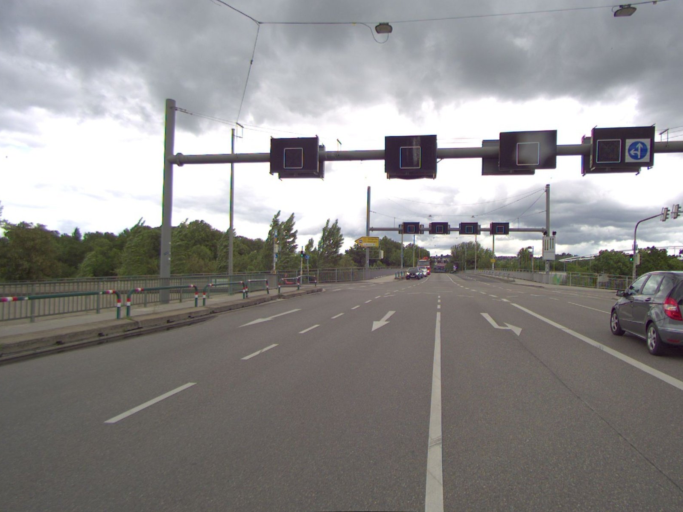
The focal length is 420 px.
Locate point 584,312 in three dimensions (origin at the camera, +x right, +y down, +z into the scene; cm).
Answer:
(882, 196, 1472)

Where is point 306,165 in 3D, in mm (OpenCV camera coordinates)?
(-1262, -3156, 15336)

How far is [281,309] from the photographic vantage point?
1544 centimetres

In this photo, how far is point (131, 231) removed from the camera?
48.0 meters

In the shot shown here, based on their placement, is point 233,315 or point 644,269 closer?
point 233,315

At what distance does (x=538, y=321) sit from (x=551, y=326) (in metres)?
0.86

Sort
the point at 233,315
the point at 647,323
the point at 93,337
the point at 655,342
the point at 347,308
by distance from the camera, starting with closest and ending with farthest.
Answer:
the point at 655,342, the point at 647,323, the point at 93,337, the point at 233,315, the point at 347,308

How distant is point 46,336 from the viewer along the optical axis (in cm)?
836

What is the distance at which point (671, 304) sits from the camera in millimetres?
7025

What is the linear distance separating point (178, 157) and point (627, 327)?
52.3 feet

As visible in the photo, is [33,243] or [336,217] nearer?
[336,217]

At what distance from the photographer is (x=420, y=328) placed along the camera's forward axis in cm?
1034

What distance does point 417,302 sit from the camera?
17.7 m

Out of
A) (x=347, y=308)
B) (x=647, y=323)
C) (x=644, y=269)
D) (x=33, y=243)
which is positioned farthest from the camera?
(x=33, y=243)

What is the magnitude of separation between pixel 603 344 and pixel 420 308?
283 inches

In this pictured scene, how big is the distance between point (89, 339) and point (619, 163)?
609 inches

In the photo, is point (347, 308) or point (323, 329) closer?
point (323, 329)

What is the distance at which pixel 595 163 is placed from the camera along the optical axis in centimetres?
1318

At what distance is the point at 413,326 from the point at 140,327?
689 cm

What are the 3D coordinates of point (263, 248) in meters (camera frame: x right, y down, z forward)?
(-8.93, -0.80, 49.22)

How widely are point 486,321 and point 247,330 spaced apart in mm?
6473

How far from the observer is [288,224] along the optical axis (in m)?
43.9

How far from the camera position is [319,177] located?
53.1ft
